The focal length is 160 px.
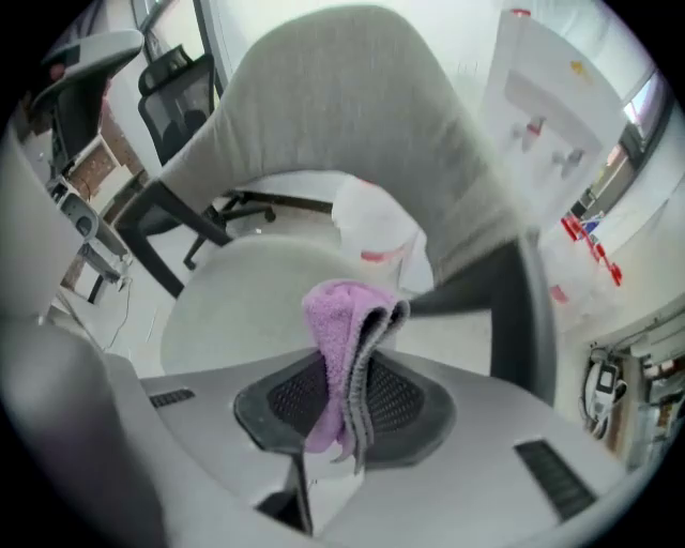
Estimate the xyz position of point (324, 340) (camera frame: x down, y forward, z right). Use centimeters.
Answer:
(4.2, 9.1, -1.3)

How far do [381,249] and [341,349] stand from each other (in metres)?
0.489

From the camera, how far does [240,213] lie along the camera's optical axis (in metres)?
0.901

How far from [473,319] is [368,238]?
0.627 meters

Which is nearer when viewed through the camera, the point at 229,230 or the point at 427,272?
the point at 427,272

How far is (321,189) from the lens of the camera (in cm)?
87.0

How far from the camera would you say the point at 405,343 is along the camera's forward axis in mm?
602

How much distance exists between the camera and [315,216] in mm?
989

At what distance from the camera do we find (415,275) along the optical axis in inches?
24.38

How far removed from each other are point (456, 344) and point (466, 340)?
0.181ft

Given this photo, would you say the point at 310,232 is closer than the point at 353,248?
No

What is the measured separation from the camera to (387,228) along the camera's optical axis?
47.5 cm

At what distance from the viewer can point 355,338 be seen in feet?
0.278

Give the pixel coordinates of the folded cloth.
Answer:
(336, 318)

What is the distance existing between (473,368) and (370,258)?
2.166 ft

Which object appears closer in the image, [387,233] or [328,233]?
[387,233]

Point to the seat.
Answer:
(241, 295)

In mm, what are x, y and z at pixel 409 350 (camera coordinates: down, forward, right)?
(326, 588, 252)

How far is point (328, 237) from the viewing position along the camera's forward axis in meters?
0.903
